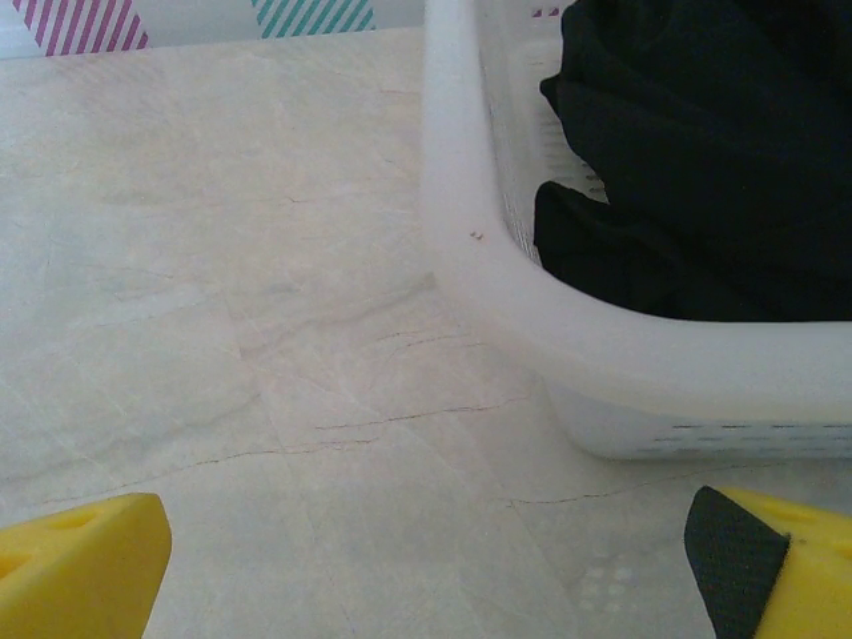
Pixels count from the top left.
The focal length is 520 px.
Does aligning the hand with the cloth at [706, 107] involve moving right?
yes
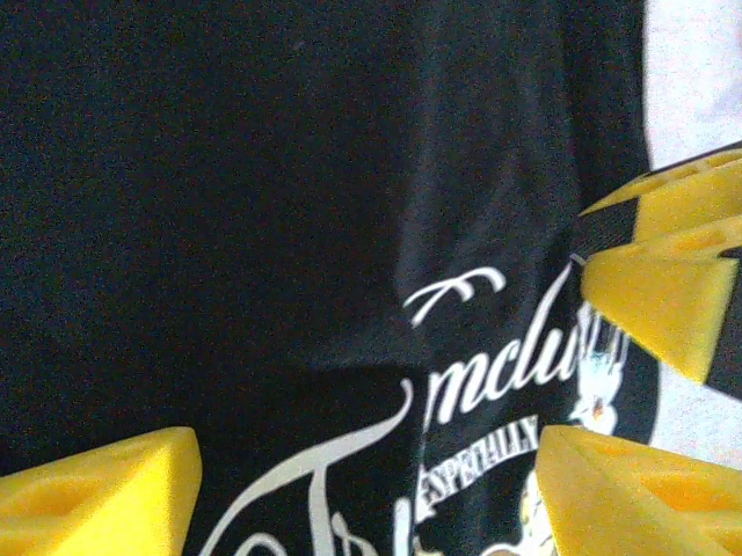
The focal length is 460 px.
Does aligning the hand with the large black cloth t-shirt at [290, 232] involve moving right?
no
